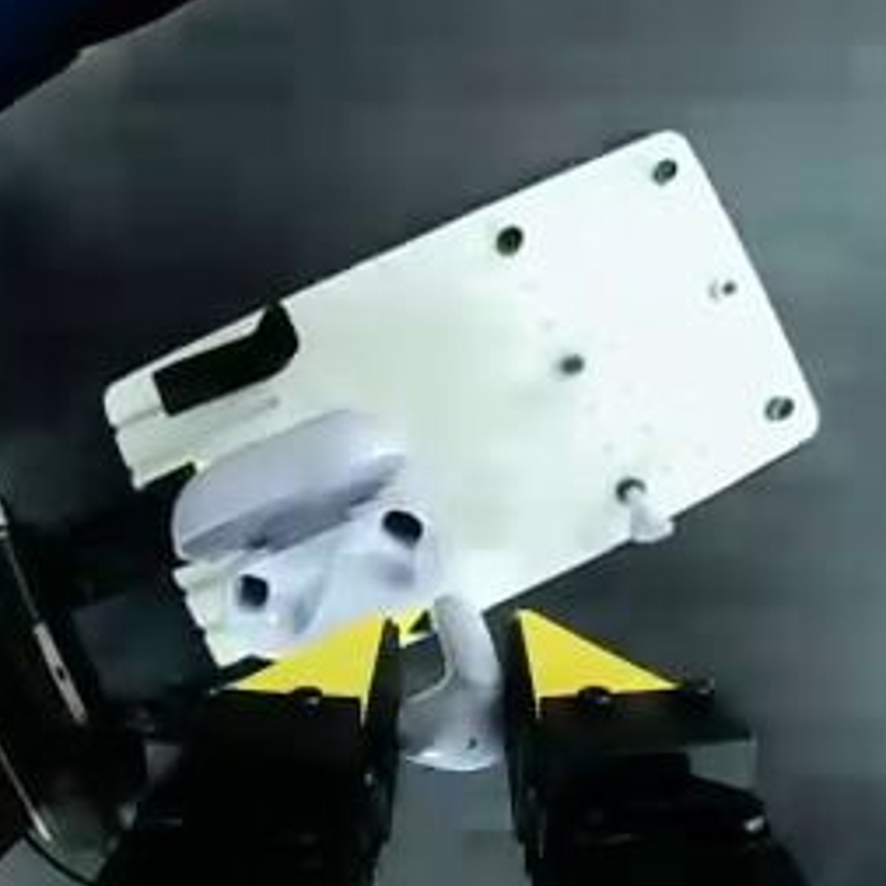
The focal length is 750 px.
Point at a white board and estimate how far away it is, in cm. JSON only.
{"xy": [614, 267], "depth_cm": 32.7}
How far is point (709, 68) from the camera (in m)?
0.348
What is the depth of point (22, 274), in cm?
32.3
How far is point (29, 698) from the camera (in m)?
0.138
